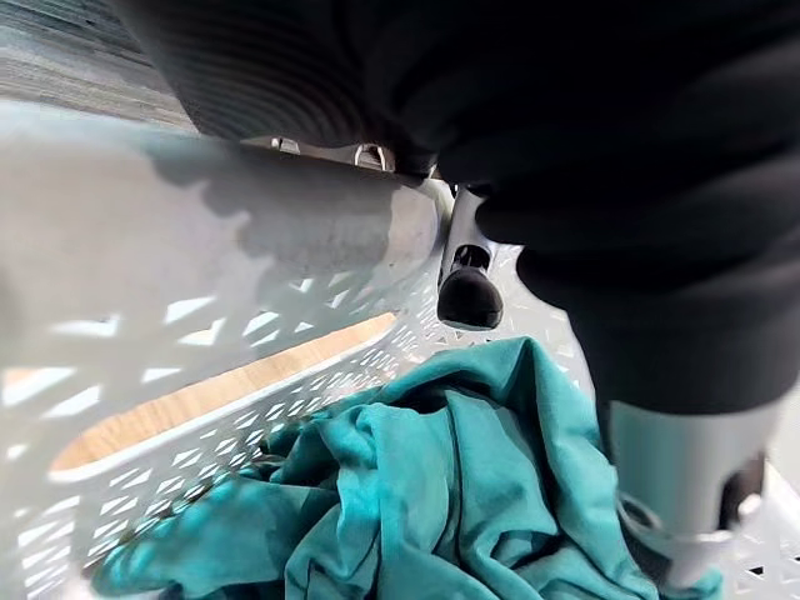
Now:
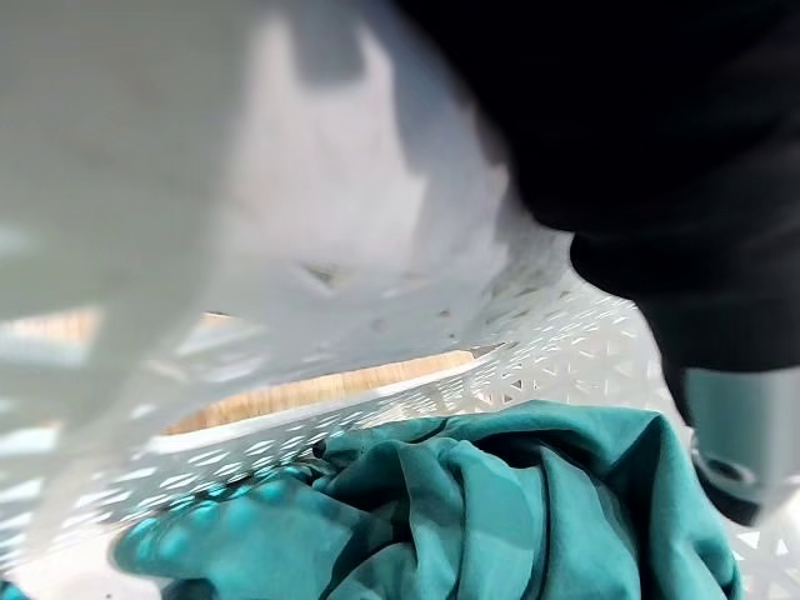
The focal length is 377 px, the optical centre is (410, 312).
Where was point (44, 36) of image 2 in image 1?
out of view
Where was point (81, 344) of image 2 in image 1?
out of view
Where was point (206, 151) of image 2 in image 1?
out of view
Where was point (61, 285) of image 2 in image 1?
out of view
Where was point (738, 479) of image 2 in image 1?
on the gripper
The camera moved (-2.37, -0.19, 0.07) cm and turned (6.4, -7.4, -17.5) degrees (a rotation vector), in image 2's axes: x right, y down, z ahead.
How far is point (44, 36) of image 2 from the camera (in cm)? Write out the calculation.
Match in image 1: out of view, so can't triangulate
Depth by eye ~ 2.4 cm
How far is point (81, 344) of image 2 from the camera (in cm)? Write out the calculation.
Match in image 1: out of view, so can't triangulate
Depth by eye ~ 4.8 cm
